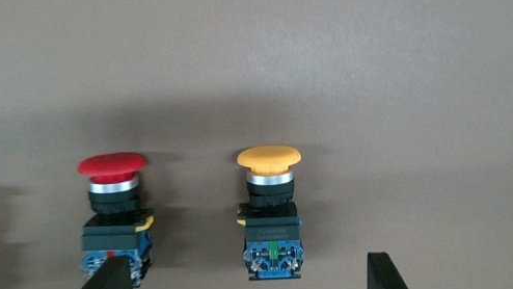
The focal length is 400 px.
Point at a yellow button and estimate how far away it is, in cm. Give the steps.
Location: (274, 159)
Edge pixels: (237, 160), (299, 160)
Span in pixels = 299 - 237 = 62 px
True span ≈ 3.8 cm
Depth = focal length × true span / span in pixels = 400 × 3.8 / 62 = 24.5 cm
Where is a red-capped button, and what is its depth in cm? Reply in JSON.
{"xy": [112, 167], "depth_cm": 24.0}
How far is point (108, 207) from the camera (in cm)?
24.2
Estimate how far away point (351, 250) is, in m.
0.278
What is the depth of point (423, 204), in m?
0.277
